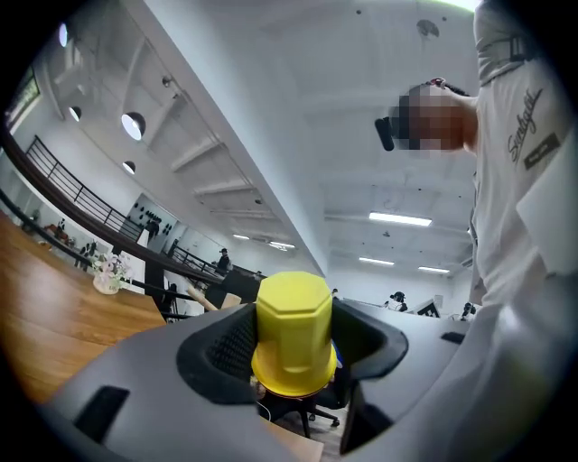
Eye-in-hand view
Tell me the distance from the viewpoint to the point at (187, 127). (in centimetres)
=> 258.5cm
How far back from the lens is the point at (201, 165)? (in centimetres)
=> 389.3cm
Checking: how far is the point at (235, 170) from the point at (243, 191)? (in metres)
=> 0.775m
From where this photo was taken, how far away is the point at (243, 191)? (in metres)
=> 4.355m
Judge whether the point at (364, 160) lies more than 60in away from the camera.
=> yes
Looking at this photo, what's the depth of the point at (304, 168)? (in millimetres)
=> 2476mm
